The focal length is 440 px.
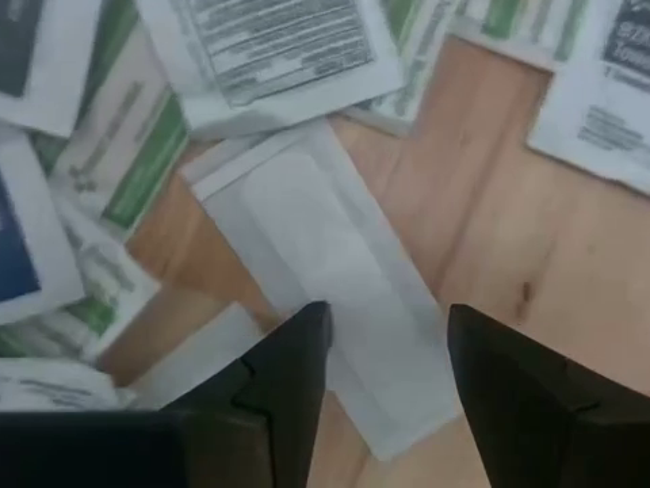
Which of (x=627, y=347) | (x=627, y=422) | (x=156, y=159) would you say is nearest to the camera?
(x=627, y=422)

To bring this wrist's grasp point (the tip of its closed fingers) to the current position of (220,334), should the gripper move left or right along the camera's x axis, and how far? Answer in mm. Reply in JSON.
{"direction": "left", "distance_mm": 37}

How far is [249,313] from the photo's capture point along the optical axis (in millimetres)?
90

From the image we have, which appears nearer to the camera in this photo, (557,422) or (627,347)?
(557,422)

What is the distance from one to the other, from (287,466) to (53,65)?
78 mm

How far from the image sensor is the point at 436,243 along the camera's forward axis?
0.09 metres

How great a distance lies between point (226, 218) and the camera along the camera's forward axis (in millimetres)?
87

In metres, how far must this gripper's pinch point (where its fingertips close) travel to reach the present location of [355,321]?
0.02

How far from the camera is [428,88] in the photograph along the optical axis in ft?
0.29

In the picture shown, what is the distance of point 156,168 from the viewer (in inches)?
3.29

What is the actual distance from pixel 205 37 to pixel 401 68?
3.7cm

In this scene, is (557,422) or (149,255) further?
(149,255)

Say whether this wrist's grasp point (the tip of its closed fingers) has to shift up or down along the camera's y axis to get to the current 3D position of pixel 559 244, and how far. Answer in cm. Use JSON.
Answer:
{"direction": "up", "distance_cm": 1.8}

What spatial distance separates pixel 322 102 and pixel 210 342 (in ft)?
0.17

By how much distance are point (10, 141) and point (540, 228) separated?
106 mm

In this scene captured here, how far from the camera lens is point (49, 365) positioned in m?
0.08

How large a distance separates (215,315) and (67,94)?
0.05 meters

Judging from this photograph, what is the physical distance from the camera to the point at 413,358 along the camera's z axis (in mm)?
98

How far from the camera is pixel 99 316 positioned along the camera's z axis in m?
0.08

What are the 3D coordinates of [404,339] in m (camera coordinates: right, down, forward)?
(0.018, 0.021, 0.097)

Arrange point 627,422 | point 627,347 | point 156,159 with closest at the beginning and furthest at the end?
point 627,422
point 156,159
point 627,347

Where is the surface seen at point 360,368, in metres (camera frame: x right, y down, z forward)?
(0.008, 0.027, 0.097)

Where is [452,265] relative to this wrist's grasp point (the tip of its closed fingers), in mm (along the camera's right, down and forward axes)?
(12, -14, -13)

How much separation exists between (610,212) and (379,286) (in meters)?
0.06

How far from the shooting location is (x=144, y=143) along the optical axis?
0.08m

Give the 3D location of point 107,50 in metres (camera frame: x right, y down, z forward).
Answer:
(-0.038, -0.034, 0.078)

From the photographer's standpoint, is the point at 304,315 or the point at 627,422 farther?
the point at 304,315
